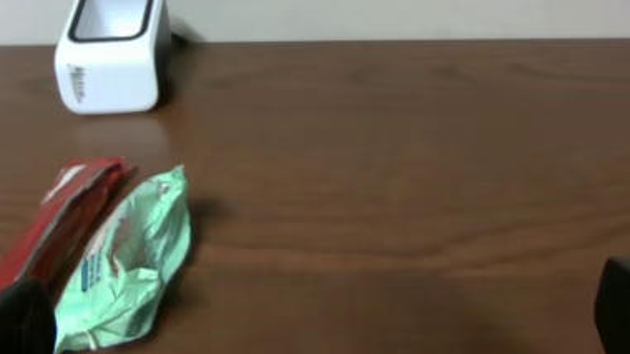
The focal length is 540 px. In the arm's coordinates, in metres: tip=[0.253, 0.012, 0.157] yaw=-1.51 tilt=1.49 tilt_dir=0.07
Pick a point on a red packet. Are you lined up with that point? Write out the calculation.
Red packet: at (35, 258)
Going straight down, the gripper lands: below the image
Offset right in the image ~ -0.159 m
Offset up in the image ~ 0.153 m
Image right, in the arm's axes = (cos(yaw), sin(yaw)) = (cos(-1.51), sin(-1.51)) = (0.061, -0.998)
Image up, in the arm's axes = (-sin(yaw), cos(yaw)) = (0.998, 0.061)
Move = offset right * image right + offset up * image up = -0.159 * (0.061, -0.998) + 0.153 * (0.998, 0.061) = (0.143, 0.168) m
Target = tip + move = (0.253, 0.012) + (0.143, 0.168) = (0.396, 0.180) m
Length of the move = sqrt(0.143**2 + 0.168**2) = 0.221 m
Lined up (within 0.02 m)? 0.221 >= 0.02, so no
